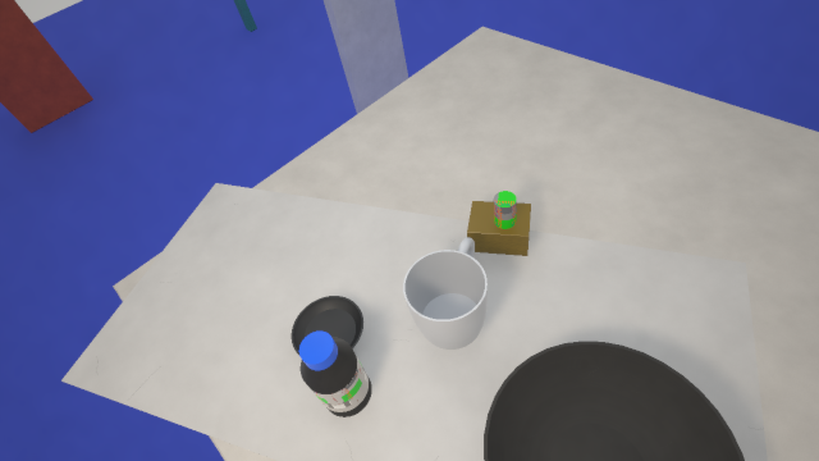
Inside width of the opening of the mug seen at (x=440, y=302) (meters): 0.08 metres
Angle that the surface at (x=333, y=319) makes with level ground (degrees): 0°
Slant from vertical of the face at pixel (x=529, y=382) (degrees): 31°
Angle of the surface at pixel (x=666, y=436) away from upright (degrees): 49°
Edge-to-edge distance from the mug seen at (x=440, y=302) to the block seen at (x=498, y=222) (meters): 0.02 metres
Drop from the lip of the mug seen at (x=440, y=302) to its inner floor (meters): 0.07 metres
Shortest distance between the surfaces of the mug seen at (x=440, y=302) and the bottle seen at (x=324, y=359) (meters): 0.06 metres
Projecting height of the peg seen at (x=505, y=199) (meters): 0.04 metres
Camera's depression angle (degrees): 50°
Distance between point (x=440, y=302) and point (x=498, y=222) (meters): 0.11 metres
